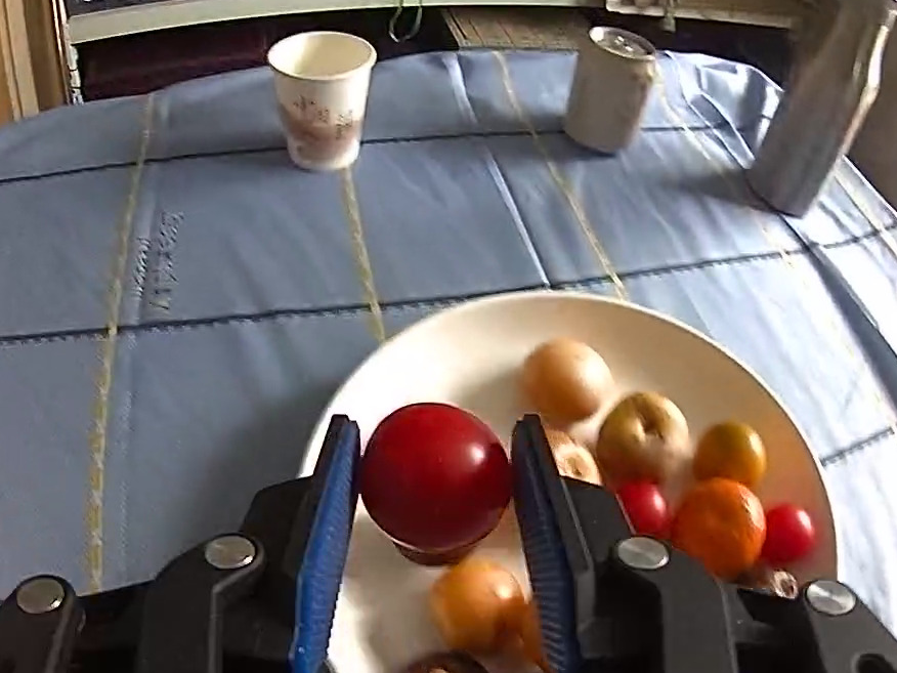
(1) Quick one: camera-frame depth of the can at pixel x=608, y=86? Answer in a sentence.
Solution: The can at pixel x=608, y=86 sits 45.2 cm from the camera.
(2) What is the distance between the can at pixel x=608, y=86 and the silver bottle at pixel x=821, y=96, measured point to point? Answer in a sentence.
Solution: Measured in 3D, the distance from the can at pixel x=608, y=86 to the silver bottle at pixel x=821, y=96 is 17.2 cm.
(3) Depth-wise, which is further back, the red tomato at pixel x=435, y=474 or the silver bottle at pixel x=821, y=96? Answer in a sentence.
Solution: Comparing the red tomato at pixel x=435, y=474 with the silver bottle at pixel x=821, y=96, the object at greater depth is the silver bottle.
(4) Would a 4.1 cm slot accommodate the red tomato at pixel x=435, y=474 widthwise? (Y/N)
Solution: Y
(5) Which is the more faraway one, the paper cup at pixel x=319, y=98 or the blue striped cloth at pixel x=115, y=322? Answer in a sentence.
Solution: Between the paper cup at pixel x=319, y=98 and the blue striped cloth at pixel x=115, y=322, the object deeper in the scene is the paper cup.
